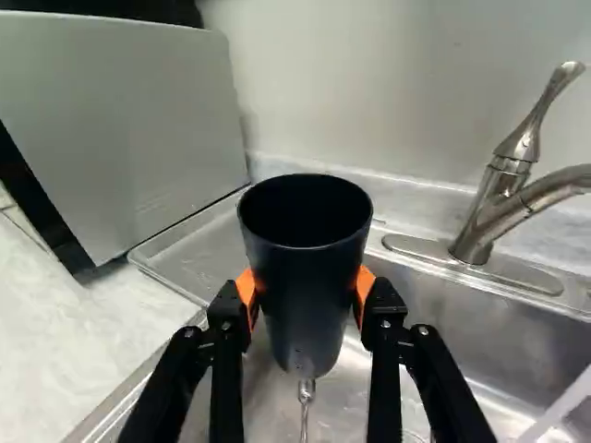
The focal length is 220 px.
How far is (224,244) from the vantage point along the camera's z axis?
0.404m

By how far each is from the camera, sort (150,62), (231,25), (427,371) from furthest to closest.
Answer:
(231,25) > (150,62) > (427,371)

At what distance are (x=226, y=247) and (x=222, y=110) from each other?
0.876ft

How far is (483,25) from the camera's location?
292mm

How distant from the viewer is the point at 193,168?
16.12 inches

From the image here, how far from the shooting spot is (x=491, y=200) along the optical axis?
0.287 m

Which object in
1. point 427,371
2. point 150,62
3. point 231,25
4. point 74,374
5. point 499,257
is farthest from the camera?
point 231,25

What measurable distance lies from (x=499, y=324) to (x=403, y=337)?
0.326 meters

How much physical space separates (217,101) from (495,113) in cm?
46.8

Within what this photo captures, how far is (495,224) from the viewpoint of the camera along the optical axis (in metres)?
0.285

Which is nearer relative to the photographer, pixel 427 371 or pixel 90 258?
pixel 427 371

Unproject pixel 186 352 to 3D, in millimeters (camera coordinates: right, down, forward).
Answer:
(-59, 60, 110)

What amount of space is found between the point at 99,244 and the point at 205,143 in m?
0.236

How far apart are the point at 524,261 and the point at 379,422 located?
442mm

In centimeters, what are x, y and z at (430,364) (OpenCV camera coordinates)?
(5.9, 6.2, 10.2)

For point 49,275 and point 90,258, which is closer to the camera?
point 90,258

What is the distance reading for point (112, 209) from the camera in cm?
31.1

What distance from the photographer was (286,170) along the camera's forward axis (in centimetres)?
53.4

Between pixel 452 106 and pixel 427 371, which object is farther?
pixel 452 106

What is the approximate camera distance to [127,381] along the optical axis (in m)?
0.225

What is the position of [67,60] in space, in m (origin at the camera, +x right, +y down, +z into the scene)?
(-0.251, -0.182, 0.222)

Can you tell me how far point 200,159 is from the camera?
0.416 metres

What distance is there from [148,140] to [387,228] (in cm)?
43.6
